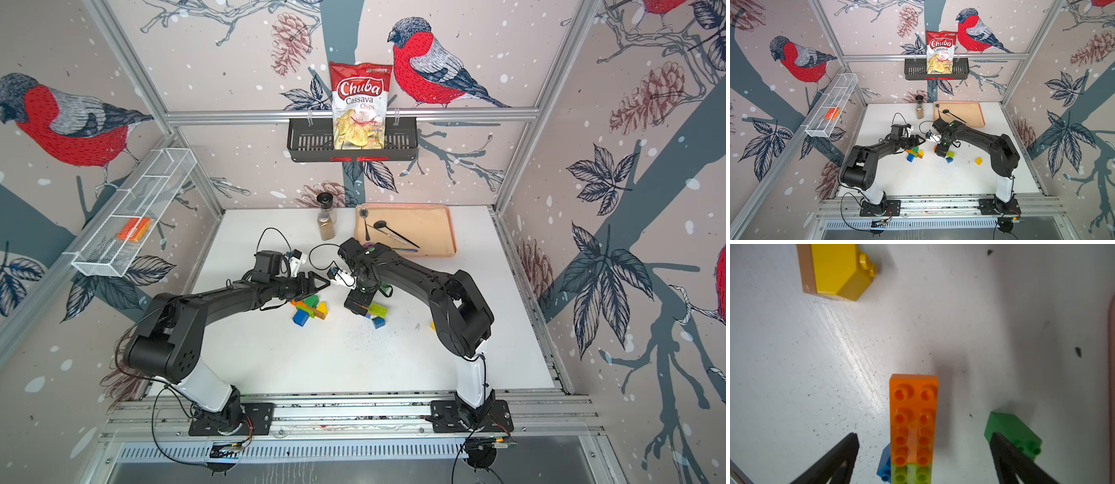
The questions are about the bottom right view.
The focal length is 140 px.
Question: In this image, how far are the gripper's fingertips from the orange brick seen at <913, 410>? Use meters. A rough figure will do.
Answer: 0.02 meters

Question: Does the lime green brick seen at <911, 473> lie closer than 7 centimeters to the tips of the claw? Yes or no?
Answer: Yes

